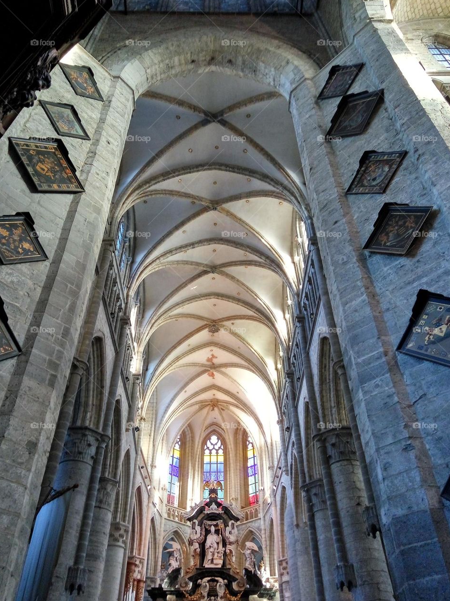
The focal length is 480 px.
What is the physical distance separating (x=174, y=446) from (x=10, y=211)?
1100 inches

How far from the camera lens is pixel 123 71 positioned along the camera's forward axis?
472 inches

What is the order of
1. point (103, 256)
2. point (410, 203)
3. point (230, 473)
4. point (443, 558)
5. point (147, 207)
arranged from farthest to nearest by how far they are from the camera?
1. point (230, 473)
2. point (147, 207)
3. point (103, 256)
4. point (410, 203)
5. point (443, 558)

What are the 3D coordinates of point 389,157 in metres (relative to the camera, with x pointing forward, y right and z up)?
(8.26, 2.84, 2.48)

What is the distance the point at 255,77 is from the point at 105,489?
13079mm

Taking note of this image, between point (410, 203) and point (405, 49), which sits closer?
point (410, 203)

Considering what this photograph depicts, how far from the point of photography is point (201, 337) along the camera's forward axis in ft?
87.9

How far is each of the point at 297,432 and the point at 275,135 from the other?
10846mm

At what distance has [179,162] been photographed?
17.5 m

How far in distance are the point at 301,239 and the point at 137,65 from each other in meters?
8.61

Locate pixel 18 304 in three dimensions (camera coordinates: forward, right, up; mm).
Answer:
(6626, -2877, -50)

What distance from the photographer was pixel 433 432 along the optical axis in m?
5.53

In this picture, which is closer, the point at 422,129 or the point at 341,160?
the point at 422,129

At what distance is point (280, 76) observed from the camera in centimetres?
1304

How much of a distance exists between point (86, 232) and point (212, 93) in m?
9.71

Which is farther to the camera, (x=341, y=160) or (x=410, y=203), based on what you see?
(x=341, y=160)

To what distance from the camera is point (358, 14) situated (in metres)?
11.3

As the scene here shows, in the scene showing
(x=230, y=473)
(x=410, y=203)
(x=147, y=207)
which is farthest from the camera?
(x=230, y=473)

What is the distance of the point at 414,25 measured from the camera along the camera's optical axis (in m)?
14.1

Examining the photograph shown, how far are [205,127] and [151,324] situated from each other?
9133 mm

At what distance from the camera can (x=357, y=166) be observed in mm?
8963

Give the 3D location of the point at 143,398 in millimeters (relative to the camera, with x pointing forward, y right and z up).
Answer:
(23153, -3987, -4780)

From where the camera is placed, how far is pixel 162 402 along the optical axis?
28852 mm
